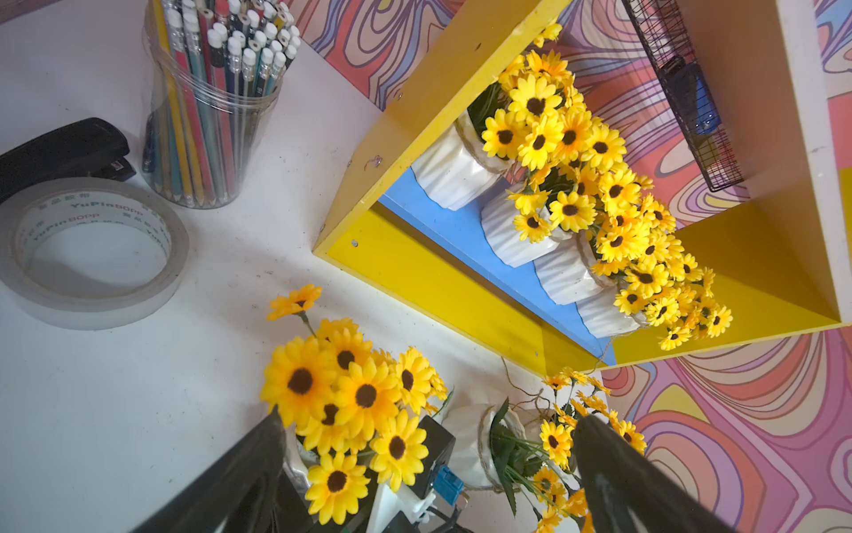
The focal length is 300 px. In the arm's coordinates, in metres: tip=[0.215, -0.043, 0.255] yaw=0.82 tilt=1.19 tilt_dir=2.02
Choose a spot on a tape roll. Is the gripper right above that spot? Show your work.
Tape roll: at (99, 310)
Going straight down, the gripper lands at: (227, 453)
Gap right in the image ≈ -0.112 m
Gap up in the image ≈ 0.075 m
Image right, in the arm's axes = (cos(yaw), sin(yaw)) = (cos(0.82), sin(0.82)) = (0.682, 0.731)
Image up, in the arm's axes = (-sin(yaw), cos(yaw)) = (-0.731, 0.682)
Move = gap right × image right + gap up × image up = -0.112 × (0.682, 0.731) + 0.075 × (-0.731, 0.682) = (-0.131, -0.031) m
Target = tip + move = (0.215, -0.043) + (-0.131, -0.031) = (0.084, -0.074) m
Distance to move = √((-0.131)² + (-0.031)²) = 0.135 m
Lined up (within 0.02 m)? 0.135 ≥ 0.02, so no
